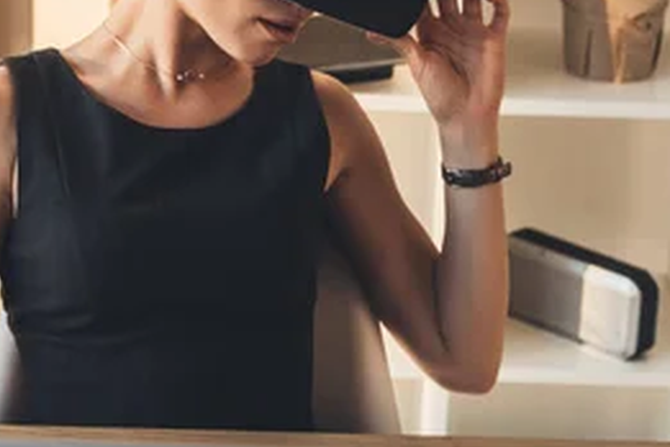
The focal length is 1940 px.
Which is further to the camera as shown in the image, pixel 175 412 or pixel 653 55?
pixel 653 55

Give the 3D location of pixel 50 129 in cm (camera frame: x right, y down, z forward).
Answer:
(-25, -8, 169)

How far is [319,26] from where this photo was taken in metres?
2.50

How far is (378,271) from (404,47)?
0.71ft

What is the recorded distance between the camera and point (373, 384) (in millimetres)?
1780

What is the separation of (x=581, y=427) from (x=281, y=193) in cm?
142

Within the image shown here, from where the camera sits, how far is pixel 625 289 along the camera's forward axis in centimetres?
255

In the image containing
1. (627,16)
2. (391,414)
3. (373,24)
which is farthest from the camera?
(627,16)

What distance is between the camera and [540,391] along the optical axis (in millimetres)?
2993

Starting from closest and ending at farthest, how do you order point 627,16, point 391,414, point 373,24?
point 373,24, point 391,414, point 627,16

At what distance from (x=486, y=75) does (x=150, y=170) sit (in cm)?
31

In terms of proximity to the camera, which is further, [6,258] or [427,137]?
[427,137]

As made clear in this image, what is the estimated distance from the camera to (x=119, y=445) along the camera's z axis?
3.11ft

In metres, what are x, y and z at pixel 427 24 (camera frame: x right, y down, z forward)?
(0.08, -0.18, 1.73)

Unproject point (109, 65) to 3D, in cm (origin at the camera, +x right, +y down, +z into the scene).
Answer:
(-20, -14, 173)

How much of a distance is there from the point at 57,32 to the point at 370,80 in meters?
0.41

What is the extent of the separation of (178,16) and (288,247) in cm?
23

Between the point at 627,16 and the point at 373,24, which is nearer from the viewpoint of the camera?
the point at 373,24

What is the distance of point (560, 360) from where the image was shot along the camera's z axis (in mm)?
2595

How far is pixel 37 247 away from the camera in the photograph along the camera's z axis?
1686 mm

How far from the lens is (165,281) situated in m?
1.70

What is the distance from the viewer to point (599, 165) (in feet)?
9.50

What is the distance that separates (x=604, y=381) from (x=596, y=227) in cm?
41
